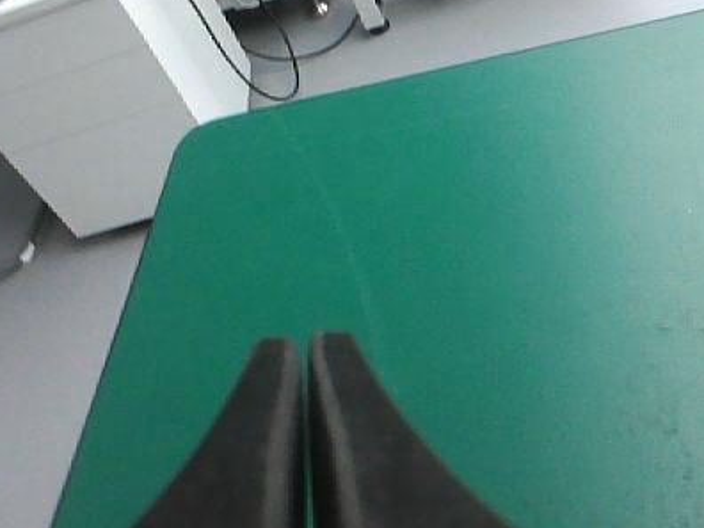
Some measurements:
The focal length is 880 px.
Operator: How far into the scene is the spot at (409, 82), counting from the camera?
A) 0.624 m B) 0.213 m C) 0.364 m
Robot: A
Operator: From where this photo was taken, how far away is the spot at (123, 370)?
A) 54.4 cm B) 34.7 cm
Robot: A
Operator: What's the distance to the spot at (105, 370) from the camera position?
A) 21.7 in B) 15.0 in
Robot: A
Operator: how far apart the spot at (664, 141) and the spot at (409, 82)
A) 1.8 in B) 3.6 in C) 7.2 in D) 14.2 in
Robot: C
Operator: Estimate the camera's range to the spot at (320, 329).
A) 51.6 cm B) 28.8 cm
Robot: A
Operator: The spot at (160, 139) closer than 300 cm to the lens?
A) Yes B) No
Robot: A
